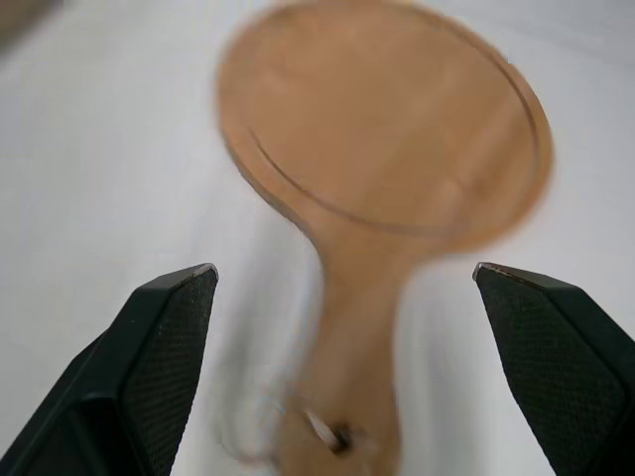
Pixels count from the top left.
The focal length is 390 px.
Input: Let me check the distance from the spot at pixel [156, 243] to the spot at pixel [315, 178]. (Unit: cm) No need to be exact.
Output: ~8 cm
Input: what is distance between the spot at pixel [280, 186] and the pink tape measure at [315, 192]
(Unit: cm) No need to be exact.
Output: pink tape measure not found
Input: From where the camera stands, is the spot at pixel [178, 405] or the spot at pixel [565, 171] closer?
Output: the spot at pixel [178, 405]
Input: How far is the handle from me, looking through this camera? (Unit: cm) No need to be exact.
Output: ~16 cm
